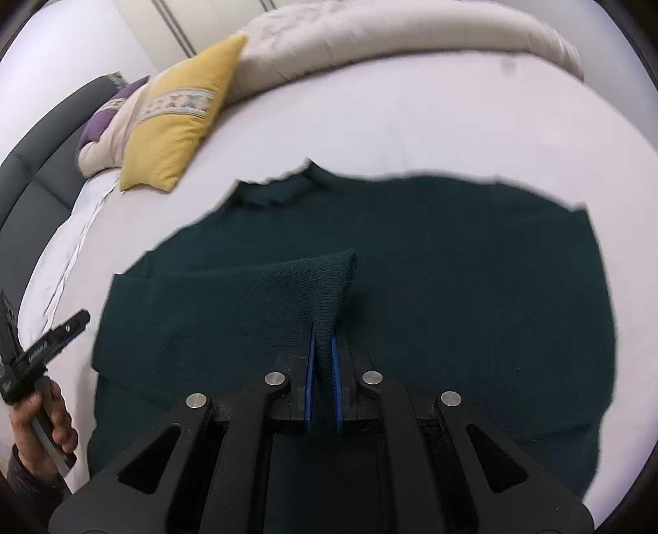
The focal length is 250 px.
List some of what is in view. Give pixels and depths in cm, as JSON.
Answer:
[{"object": "sweater", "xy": [452, 288], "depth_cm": 14.8}]

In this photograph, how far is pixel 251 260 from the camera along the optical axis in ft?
0.688

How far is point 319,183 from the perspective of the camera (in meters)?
0.223

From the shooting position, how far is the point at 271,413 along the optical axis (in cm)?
7.0

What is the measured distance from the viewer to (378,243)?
0.180 m

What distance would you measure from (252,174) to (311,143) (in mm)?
83

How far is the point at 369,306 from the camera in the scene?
0.515 ft

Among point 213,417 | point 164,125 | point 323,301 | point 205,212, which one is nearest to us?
point 213,417

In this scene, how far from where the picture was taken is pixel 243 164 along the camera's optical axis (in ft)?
1.073

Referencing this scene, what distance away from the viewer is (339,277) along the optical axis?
140mm

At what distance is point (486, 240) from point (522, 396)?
4.20 inches

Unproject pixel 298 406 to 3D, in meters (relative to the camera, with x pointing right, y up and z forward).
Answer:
(-0.009, -0.045, 0.074)

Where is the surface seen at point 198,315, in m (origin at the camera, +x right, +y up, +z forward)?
(-0.105, -0.040, 0.192)

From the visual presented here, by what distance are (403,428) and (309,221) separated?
17.7 cm

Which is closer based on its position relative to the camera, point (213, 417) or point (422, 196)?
point (213, 417)

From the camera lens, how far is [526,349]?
0.368ft

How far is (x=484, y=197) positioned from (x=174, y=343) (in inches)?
11.27

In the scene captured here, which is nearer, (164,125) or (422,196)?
(422,196)
